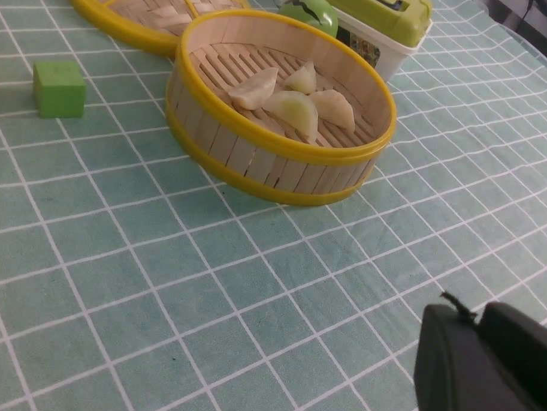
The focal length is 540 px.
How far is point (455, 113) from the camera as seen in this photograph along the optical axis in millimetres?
721

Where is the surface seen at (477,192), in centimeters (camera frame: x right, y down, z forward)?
(22.8, -1.4, 61.2)

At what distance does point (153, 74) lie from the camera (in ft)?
1.810

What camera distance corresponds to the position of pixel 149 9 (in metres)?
0.588

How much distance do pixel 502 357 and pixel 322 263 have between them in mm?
360

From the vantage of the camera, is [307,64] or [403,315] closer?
[403,315]

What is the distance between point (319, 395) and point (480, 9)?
2.990 feet

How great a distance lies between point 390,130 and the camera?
516 mm

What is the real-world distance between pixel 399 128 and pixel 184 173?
0.971 feet

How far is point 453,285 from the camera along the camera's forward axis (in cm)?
49.3

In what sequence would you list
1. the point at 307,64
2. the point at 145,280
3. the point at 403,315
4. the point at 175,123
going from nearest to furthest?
the point at 145,280
the point at 403,315
the point at 175,123
the point at 307,64

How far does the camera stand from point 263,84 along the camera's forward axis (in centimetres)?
51.6

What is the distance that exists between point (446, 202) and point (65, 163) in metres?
0.380

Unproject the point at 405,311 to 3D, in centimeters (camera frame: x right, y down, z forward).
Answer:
(10.9, 8.8, 45.2)

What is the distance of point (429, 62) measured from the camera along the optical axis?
805 millimetres

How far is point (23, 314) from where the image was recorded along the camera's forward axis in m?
0.336

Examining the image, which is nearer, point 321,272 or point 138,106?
point 321,272

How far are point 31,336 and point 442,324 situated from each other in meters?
0.292

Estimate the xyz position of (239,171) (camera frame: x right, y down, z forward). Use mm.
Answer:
(-30, -30, 470)

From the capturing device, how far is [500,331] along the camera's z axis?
10.2cm

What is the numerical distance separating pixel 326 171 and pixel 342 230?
5.9cm

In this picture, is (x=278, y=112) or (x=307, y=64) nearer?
(x=278, y=112)

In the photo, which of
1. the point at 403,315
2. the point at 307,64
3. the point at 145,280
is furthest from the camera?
the point at 307,64
